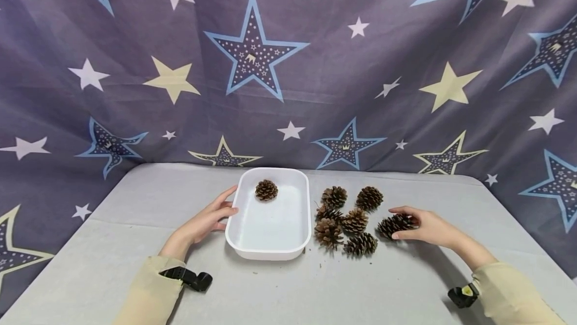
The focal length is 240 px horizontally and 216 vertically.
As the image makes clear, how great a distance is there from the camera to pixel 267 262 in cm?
45.8

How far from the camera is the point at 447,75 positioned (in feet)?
1.652

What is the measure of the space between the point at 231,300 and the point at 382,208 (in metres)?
0.400

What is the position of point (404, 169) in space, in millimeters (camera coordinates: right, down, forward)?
(338, 23, 681)

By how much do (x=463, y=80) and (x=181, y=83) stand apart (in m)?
0.605

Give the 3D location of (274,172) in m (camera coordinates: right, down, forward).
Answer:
(-0.036, 0.028, 0.607)

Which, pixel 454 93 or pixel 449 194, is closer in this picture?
pixel 454 93

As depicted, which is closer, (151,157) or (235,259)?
(235,259)

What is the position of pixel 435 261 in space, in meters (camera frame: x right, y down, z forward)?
(0.297, 0.223, 0.469)

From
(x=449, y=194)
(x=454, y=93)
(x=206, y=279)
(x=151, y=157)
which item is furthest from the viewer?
(x=151, y=157)

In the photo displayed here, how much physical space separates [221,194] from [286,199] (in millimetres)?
163

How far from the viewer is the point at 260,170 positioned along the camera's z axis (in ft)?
1.963

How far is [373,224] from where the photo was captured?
0.538m

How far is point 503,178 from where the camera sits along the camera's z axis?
633 millimetres

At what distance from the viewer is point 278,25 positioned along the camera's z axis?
0.413m

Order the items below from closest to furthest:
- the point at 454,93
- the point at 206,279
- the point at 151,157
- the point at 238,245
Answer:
the point at 206,279, the point at 238,245, the point at 454,93, the point at 151,157

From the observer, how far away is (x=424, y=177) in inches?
26.45

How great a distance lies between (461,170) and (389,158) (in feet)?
0.746

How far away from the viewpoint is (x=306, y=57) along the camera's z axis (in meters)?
0.443

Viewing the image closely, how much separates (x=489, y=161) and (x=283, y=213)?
1.958ft

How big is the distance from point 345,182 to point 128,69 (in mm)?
582

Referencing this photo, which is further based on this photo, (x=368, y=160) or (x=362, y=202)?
(x=368, y=160)

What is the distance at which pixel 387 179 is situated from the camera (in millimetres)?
663
